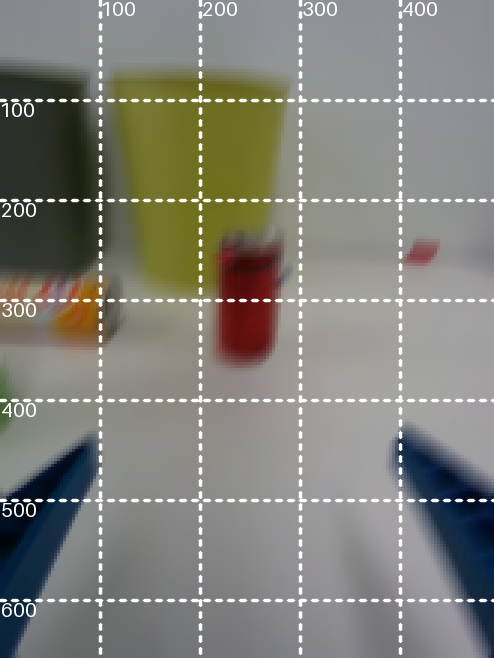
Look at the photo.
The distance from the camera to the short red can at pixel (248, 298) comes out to 0.321 m.
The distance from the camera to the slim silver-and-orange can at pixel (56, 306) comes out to 0.354 m.
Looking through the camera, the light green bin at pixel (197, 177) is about 0.424 m away.
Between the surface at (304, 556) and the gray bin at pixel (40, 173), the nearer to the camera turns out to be the surface at (304, 556).
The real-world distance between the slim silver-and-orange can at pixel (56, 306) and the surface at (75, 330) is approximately 0.027 m.
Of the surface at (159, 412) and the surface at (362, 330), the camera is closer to the surface at (159, 412).
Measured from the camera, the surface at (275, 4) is 0.495 m away.
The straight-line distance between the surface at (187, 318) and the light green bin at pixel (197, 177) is 0.149 m.
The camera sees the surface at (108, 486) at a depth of 0.235 m.
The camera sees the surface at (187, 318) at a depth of 0.433 m.
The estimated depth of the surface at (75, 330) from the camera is 0.363 m.
